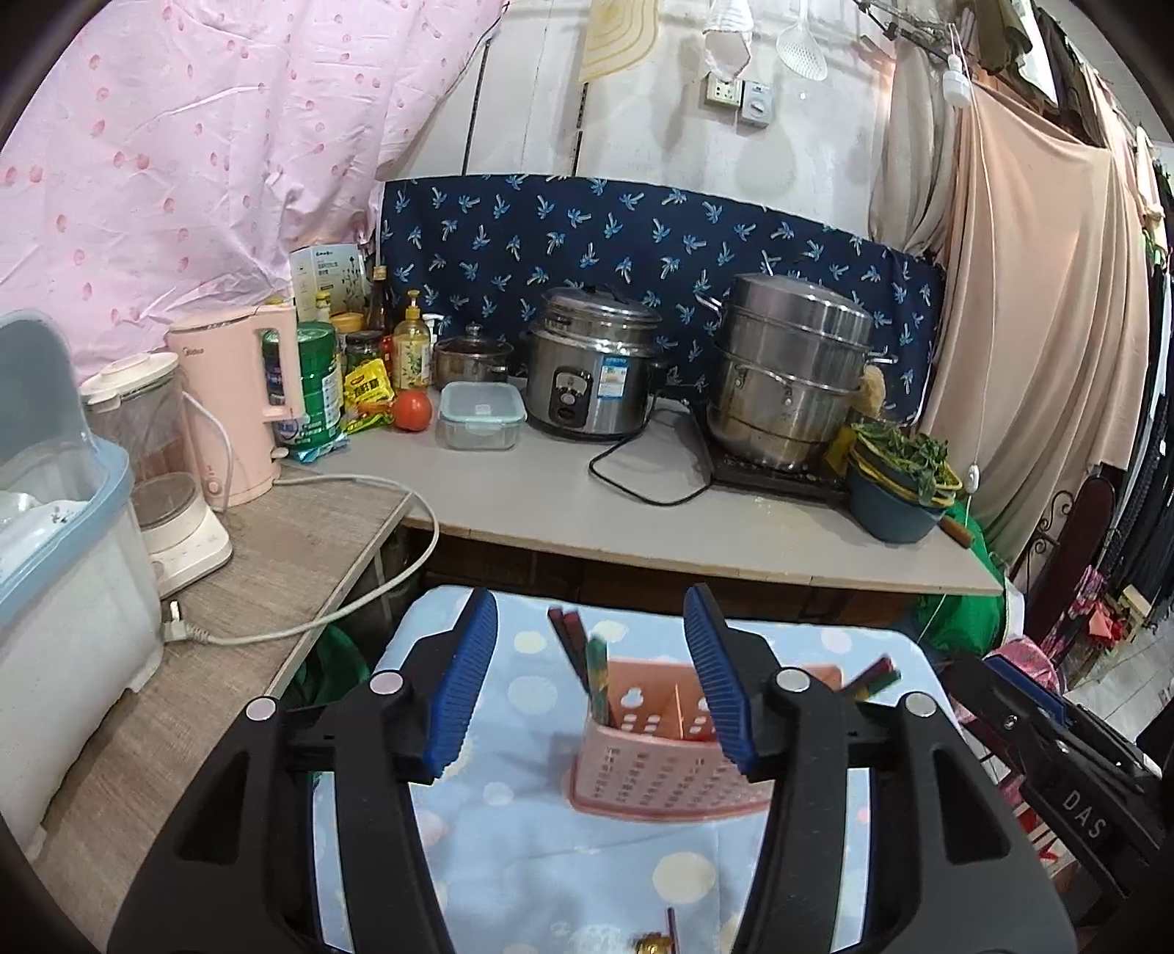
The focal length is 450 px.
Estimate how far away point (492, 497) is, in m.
0.638
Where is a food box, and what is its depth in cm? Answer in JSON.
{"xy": [481, 414], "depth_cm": 73.0}
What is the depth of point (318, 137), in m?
0.571
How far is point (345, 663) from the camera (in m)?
0.569
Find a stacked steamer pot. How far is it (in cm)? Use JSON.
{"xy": [793, 370], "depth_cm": 67.1}
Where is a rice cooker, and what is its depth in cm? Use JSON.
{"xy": [591, 362], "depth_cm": 76.5}
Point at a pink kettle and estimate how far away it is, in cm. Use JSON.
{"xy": [235, 404], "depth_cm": 42.5}
